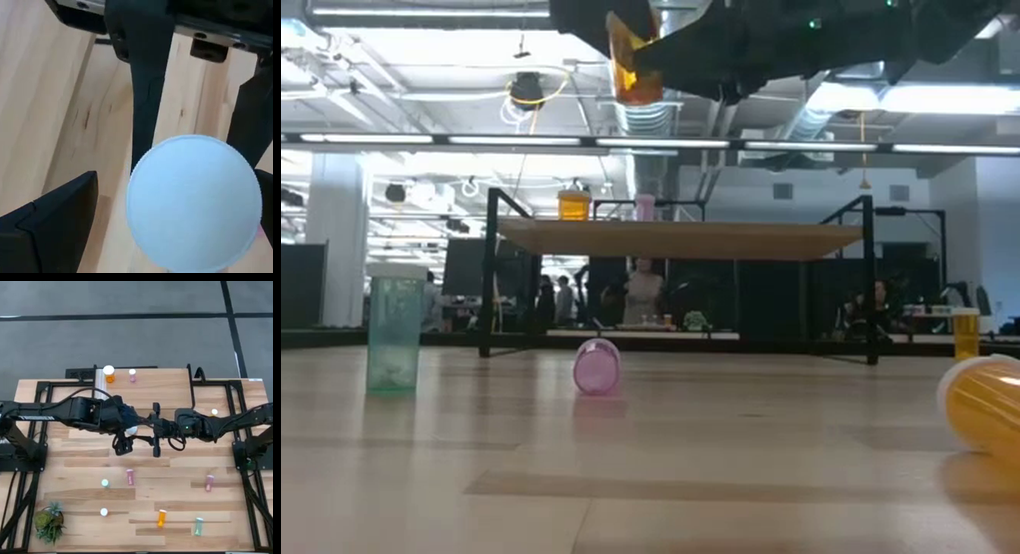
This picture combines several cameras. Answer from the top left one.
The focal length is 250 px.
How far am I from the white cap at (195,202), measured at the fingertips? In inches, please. Approximately 1.2 inches.
